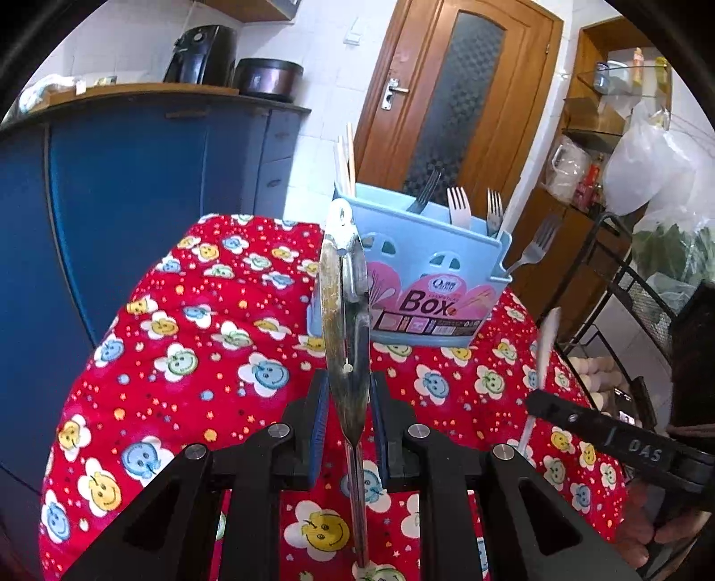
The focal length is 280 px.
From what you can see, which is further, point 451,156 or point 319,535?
point 451,156

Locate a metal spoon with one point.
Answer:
[345,308]

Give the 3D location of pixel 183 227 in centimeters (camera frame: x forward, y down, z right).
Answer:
(63.4, -21.7, -46.3)

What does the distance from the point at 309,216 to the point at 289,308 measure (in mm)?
1301

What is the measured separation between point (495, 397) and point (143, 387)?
1.044 feet

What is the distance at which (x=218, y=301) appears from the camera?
26.8 cm

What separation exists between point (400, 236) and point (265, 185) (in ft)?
3.560

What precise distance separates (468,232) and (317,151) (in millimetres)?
1315

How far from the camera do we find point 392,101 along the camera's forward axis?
1.047 metres

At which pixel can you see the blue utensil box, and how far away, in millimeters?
(428, 286), 226 millimeters

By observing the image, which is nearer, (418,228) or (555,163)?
(418,228)

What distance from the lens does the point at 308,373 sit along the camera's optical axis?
0.211 m

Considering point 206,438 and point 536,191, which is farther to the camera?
point 536,191

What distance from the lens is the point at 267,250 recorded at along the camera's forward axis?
0.371 meters

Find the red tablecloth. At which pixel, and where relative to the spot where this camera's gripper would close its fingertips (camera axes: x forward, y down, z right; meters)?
(187, 339), offset (0.079, -0.006, -0.143)

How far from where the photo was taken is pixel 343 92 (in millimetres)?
1052

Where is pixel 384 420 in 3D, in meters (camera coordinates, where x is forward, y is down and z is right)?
(0.081, 0.035, 0.010)

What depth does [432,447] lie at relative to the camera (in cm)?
6.6

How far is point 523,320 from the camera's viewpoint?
39.6cm

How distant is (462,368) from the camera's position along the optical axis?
263 millimetres
